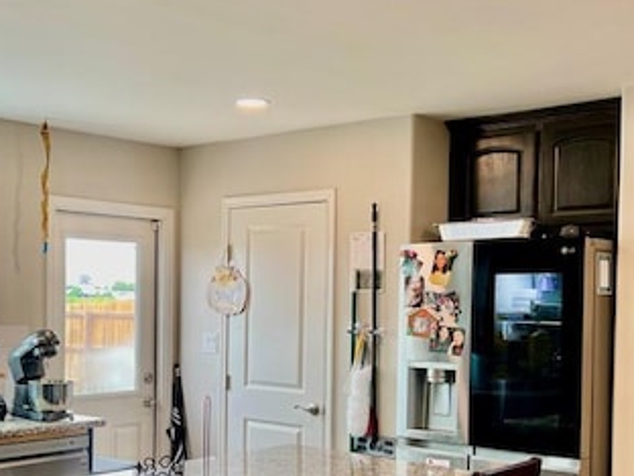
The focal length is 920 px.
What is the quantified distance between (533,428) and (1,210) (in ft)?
9.40

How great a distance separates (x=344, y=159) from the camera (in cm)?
494

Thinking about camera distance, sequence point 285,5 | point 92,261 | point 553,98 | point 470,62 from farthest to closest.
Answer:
point 92,261 > point 553,98 > point 470,62 > point 285,5

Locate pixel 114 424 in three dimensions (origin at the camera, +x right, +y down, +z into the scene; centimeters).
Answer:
(-119, 109, 525)

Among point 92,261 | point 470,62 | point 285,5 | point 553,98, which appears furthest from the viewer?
point 92,261

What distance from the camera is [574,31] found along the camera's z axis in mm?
3287

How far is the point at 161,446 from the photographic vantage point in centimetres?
551

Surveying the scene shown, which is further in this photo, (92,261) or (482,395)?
(92,261)

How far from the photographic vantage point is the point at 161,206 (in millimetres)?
5597

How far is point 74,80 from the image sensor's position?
3.90 meters

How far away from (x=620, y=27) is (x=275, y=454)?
75.7 inches

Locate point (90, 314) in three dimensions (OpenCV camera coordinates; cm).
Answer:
(-131, 44, 519)

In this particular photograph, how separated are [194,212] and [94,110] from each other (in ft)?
3.99

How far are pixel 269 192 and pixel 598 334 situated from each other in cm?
203

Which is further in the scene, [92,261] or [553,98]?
[92,261]

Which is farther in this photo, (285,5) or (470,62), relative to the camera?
(470,62)

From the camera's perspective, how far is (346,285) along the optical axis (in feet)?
16.0

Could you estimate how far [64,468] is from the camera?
4.20m

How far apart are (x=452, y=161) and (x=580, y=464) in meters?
1.76

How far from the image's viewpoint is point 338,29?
3218 mm

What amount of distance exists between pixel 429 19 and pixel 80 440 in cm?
256

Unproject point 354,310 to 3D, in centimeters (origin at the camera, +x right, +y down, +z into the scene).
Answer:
(19, 38, 483)

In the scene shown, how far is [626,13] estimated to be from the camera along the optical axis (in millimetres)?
3082
